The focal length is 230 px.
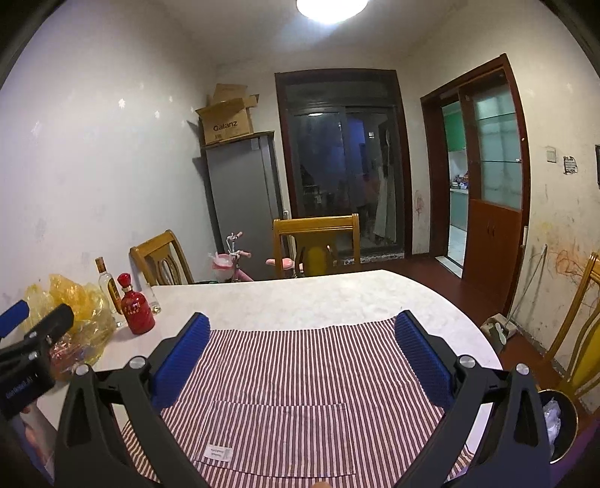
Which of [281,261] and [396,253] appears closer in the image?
[281,261]

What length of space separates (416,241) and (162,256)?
9.391ft

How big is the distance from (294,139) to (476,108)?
7.012 feet

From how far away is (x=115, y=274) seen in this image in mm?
813

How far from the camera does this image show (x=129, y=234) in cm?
94.5

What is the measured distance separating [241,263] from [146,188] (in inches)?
45.39

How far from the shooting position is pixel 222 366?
0.455 m

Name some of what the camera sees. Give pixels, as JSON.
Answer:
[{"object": "dark round trash bin", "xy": [559, 424]}, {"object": "yellow plastic bag", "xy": [75, 312]}]

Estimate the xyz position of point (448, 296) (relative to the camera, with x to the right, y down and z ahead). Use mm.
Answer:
(1409, 476, 1872)

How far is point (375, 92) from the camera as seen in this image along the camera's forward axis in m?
2.347

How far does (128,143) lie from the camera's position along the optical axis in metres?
0.888

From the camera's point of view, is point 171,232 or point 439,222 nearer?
point 171,232

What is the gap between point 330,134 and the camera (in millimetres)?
2548

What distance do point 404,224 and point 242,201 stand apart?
6.721 ft

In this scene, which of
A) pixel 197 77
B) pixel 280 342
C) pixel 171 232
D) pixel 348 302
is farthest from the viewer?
pixel 197 77

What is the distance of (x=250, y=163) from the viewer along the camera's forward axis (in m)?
1.826

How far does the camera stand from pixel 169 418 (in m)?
0.294

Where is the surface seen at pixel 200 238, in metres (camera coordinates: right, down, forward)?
(-0.874, -0.074, 1.820)
